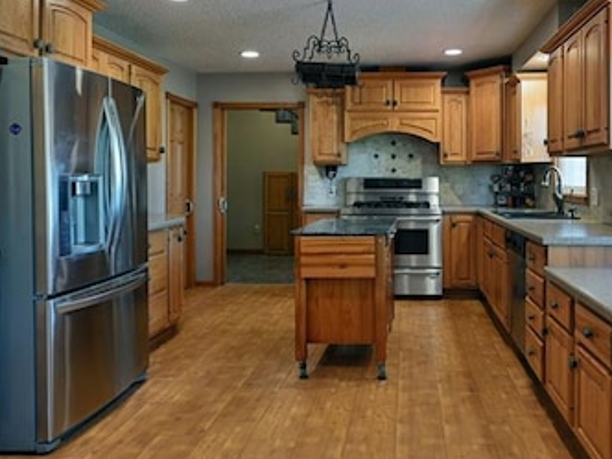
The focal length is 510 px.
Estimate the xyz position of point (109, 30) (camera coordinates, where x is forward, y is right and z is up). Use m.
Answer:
(4.44, -1.61, 1.69)

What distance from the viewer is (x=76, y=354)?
2771mm

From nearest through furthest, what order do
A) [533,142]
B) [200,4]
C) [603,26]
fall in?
[603,26]
[200,4]
[533,142]

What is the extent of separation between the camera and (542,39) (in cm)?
362

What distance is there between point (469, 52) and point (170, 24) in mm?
2778

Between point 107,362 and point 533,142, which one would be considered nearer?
point 107,362

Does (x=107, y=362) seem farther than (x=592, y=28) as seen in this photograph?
Yes

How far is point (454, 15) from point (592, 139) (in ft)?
5.26

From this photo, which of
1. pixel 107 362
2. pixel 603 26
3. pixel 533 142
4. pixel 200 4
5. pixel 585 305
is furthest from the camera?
pixel 533 142

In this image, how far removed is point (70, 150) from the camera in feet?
8.62

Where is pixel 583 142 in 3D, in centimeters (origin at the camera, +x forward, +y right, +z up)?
(269, 162, 50)

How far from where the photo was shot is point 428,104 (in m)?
5.29

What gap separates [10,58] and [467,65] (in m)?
4.37

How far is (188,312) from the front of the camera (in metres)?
5.22

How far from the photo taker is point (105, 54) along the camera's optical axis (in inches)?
151

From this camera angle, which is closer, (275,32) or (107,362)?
(107,362)

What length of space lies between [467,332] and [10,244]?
3.18 m

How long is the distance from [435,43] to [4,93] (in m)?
3.39

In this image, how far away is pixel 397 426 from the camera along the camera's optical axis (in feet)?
8.74

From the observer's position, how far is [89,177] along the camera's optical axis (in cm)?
274

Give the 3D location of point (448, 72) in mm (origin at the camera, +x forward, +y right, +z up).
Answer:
(5472, 1647, 1804)

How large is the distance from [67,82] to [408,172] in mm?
3952

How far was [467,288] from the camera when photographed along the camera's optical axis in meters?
5.31
